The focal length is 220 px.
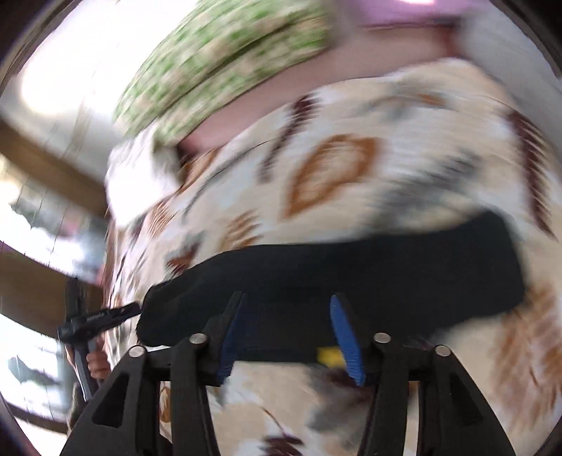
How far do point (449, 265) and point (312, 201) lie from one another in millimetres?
183

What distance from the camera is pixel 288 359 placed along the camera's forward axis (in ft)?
0.687

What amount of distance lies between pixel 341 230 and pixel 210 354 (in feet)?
0.658

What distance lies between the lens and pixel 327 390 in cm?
17.6

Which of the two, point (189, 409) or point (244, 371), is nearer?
point (189, 409)

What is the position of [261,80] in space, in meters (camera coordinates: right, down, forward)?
(-0.049, -0.310, 0.330)

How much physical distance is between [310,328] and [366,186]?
173 millimetres

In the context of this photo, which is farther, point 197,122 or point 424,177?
point 197,122

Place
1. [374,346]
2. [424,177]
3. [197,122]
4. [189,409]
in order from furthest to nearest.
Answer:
[197,122]
[424,177]
[374,346]
[189,409]

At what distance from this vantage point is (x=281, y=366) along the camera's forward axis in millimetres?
214

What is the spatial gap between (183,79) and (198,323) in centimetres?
40.1

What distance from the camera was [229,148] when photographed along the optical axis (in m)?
0.479

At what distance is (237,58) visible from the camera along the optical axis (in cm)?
27.4

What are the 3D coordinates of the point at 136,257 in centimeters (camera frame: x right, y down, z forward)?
(-47.4, 5.2, 56.1)

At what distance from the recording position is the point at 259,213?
32.4 centimetres

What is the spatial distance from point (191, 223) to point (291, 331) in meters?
0.327

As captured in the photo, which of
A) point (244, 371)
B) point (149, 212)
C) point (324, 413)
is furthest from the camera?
point (149, 212)

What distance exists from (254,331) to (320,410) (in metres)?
0.119

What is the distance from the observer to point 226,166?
1.463 feet

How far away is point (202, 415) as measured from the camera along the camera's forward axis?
4.3 centimetres

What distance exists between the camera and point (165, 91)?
0.925 feet

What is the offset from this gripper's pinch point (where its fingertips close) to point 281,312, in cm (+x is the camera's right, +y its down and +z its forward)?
(-0.6, 4.0, 9.4)

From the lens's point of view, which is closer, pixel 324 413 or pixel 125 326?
pixel 324 413

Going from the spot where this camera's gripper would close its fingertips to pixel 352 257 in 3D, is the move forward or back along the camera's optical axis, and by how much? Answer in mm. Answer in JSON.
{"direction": "forward", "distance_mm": 78}

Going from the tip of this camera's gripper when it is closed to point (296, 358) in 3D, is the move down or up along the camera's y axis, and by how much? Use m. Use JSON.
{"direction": "down", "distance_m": 0.088}

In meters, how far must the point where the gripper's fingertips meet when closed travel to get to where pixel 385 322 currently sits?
0.103

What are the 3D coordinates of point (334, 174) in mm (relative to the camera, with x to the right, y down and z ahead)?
(65, -88, 273)
